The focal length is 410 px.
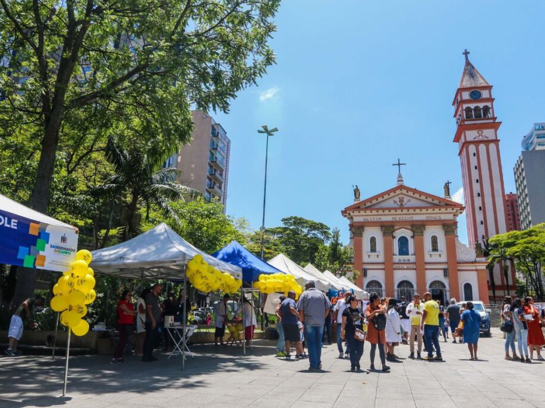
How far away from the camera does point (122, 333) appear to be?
28.7 ft

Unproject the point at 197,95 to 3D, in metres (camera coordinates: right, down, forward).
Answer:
(-2.37, -3.45, 12.91)

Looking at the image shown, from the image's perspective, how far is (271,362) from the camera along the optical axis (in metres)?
9.56

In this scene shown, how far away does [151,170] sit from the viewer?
824 inches

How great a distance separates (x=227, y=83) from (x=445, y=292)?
3715 centimetres

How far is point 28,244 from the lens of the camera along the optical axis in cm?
509

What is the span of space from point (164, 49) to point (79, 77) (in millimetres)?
7097

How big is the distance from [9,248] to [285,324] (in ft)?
21.5

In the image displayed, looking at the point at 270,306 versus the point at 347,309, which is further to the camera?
the point at 270,306

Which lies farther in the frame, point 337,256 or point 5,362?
point 337,256

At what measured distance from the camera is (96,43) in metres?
13.6

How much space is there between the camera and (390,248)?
44.2 meters

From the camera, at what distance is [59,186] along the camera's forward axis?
17.7 m

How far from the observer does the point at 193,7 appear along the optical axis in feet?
42.6

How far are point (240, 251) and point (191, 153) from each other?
44.7 m

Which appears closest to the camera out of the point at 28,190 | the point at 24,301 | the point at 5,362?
the point at 5,362

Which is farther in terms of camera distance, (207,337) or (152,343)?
(207,337)

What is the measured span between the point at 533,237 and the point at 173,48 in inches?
1886

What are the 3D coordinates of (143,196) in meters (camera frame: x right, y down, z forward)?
(-6.81, -0.38, 21.44)

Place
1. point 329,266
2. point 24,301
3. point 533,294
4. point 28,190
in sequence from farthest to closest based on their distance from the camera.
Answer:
point 533,294
point 329,266
point 28,190
point 24,301

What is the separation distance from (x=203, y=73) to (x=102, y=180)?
45.8ft

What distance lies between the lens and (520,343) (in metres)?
11.1

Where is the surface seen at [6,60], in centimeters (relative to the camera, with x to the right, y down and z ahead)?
(-963, -523, 1467)
